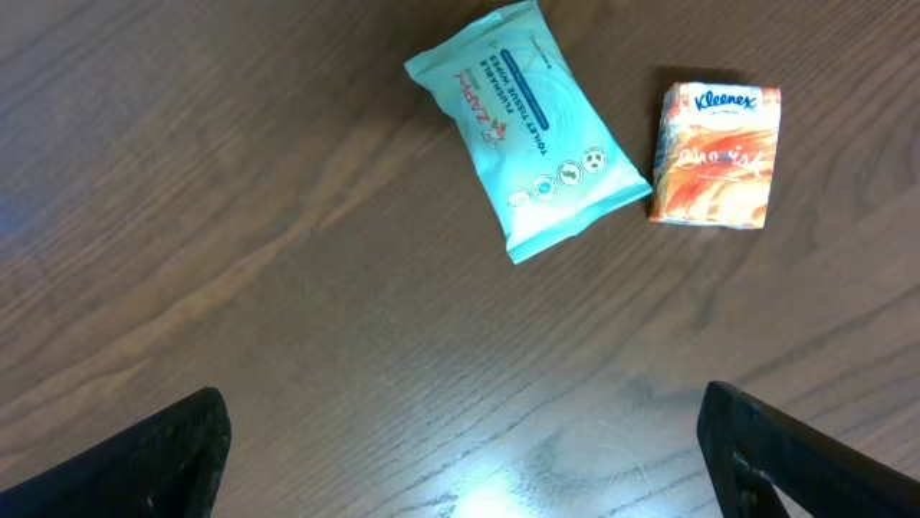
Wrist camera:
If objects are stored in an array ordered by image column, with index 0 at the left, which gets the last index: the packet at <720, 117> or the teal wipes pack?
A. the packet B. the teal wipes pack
A. the packet
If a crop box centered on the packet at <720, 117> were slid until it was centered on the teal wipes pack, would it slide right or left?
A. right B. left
B. left
